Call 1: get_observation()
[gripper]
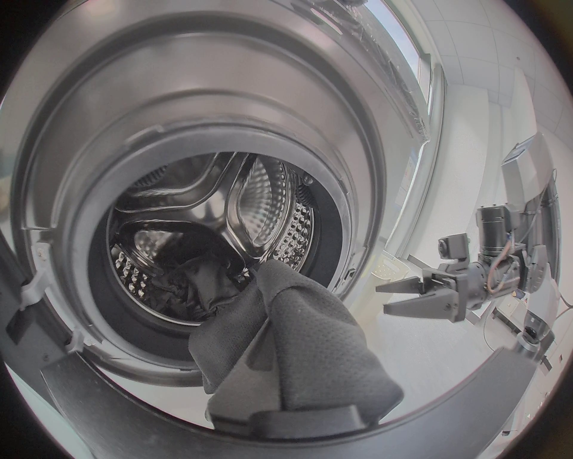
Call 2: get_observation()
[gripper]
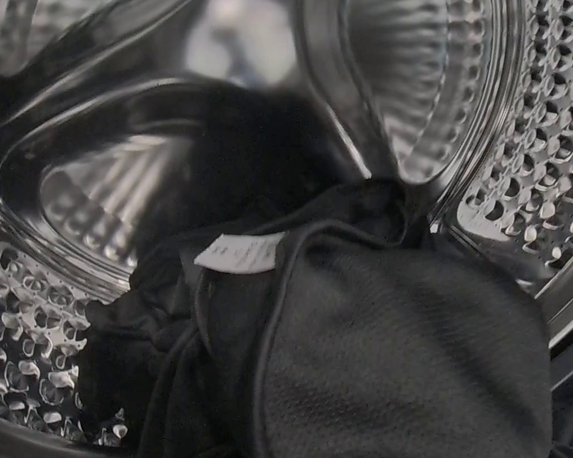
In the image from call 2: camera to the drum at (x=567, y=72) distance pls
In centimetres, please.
16.2
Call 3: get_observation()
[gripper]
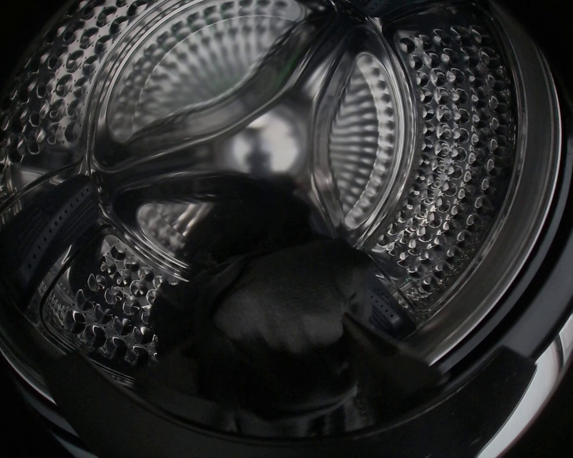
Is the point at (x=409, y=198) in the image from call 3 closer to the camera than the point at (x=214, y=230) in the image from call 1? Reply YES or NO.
YES
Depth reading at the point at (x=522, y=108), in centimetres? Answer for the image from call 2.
20.7
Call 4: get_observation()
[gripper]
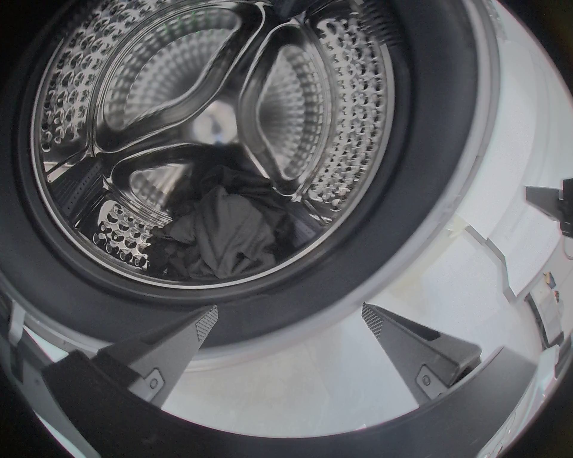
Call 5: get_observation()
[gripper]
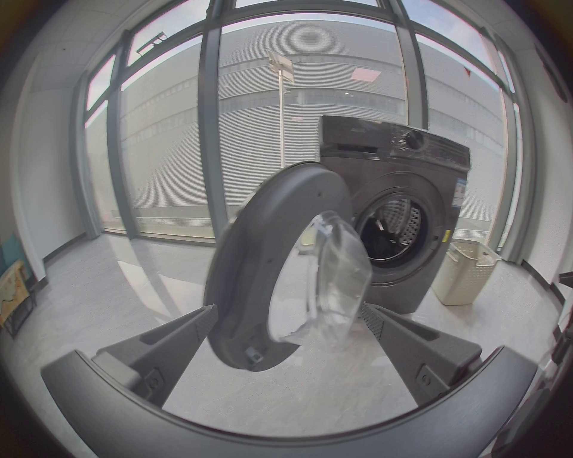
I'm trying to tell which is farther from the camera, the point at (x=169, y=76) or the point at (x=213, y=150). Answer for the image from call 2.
point at (x=213, y=150)
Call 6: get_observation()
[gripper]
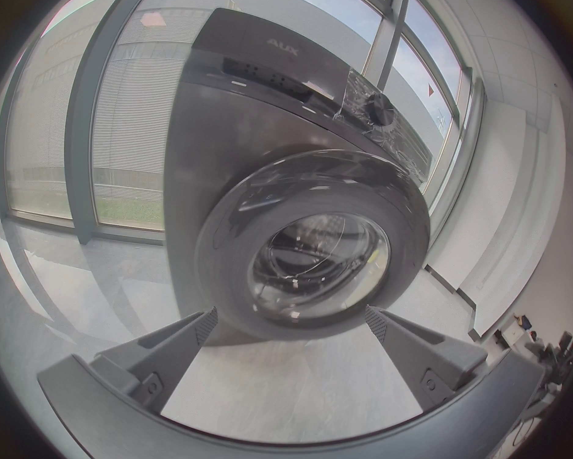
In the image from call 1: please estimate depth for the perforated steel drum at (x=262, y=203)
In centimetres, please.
45.4
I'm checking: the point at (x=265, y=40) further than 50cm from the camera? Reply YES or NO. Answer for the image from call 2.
NO
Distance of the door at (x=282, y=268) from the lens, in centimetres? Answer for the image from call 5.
19.6
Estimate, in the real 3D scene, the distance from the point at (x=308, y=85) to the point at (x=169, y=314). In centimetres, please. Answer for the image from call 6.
79.8
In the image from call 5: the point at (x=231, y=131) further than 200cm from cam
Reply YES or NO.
NO
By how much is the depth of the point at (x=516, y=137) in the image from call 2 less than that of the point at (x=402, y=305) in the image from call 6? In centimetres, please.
79.0
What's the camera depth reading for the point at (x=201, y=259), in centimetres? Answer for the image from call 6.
22.4
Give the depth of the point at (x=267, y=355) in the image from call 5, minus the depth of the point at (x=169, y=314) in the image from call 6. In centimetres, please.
-27.4
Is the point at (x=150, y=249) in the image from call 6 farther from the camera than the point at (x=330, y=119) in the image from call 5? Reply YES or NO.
YES
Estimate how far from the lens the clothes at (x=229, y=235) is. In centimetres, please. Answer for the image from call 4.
16.6
